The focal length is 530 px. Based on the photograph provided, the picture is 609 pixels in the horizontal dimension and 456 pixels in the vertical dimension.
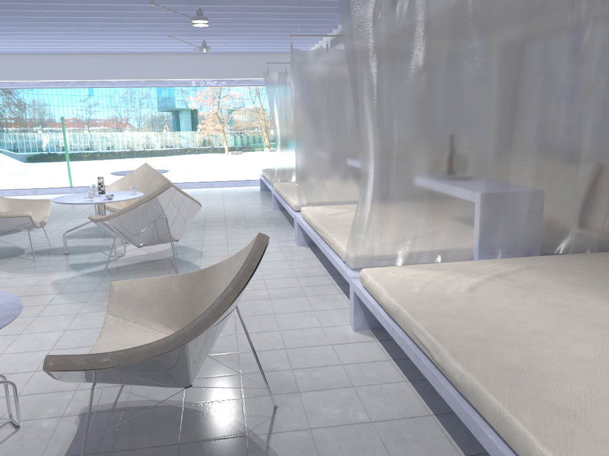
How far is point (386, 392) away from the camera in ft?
7.67

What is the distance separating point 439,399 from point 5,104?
11.2m

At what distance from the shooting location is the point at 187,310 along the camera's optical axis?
2.39 m

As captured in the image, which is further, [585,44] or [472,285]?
[585,44]

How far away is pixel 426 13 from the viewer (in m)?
2.77

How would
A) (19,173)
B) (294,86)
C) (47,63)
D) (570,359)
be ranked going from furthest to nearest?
(19,173)
(47,63)
(294,86)
(570,359)

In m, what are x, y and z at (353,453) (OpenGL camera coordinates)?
(0.18, -0.82, -1.91)

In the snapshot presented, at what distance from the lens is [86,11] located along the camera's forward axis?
5879mm

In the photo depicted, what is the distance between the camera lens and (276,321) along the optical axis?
320 centimetres

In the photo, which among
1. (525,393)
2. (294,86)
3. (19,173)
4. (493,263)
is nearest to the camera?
(525,393)

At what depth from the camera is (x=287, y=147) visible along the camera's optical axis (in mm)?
7244

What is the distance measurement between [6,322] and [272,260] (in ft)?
9.56

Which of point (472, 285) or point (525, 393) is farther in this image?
point (472, 285)

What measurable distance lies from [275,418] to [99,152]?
10.2 metres

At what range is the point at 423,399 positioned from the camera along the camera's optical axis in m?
2.27

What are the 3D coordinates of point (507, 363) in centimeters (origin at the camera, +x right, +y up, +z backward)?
(66, -44, -171)

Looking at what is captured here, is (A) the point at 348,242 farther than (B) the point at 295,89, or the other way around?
(B) the point at 295,89

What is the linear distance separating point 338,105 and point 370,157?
2.25m

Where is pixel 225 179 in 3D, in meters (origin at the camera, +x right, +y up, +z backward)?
(-1.76, 1.08, -11.71)

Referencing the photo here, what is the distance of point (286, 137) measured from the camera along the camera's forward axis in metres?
7.22

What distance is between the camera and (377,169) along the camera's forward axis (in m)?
2.88

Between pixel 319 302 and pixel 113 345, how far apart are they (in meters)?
1.61

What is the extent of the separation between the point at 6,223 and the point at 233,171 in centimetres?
723
